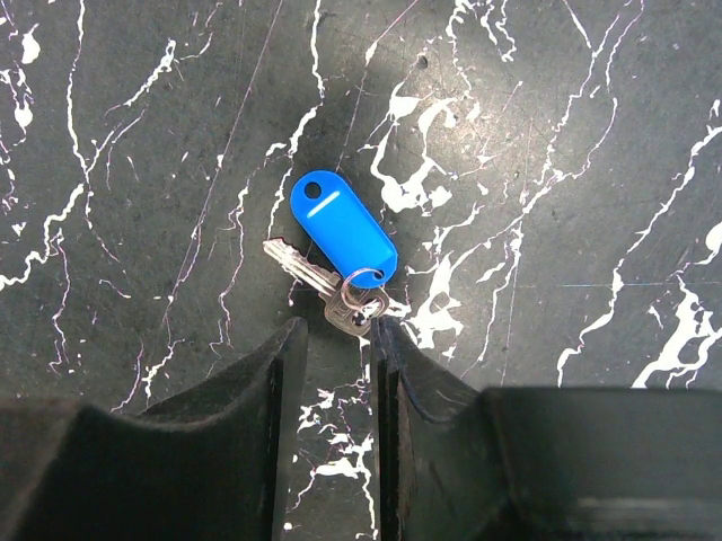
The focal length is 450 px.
> How much is the width of the blue key at (327, 209)? Measure in inches. Digits only.
0.8
> What's your best estimate of how long the blue key at (327, 209) is? Measure in inches. Digits only.
1.9
> Estimate the distance between the camera and the silver key at (327, 282). Measure in inches. Digits only.
6.6
